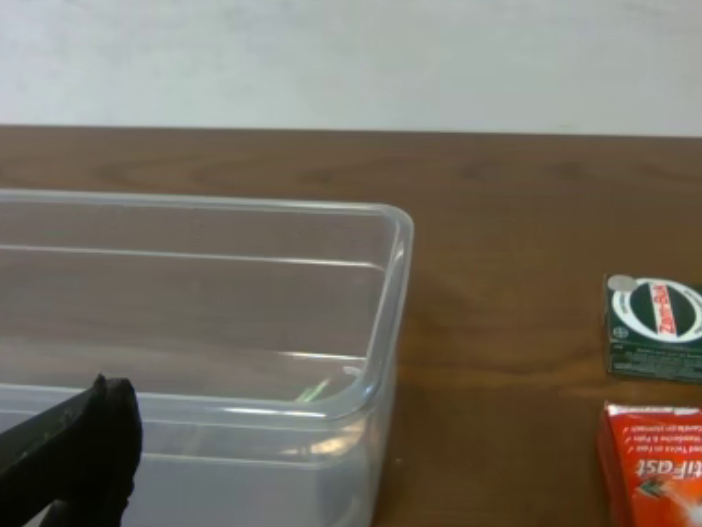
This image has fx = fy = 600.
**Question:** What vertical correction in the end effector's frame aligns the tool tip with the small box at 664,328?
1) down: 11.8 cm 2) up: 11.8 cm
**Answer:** 1

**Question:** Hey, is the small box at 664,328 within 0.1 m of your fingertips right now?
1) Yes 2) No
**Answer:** 2

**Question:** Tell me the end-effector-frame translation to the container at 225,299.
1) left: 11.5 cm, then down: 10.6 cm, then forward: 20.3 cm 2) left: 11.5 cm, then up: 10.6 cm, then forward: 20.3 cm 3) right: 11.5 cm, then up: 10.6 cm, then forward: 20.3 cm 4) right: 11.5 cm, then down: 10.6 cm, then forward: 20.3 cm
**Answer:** 1

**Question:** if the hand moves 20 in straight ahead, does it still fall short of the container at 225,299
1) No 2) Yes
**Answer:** 1

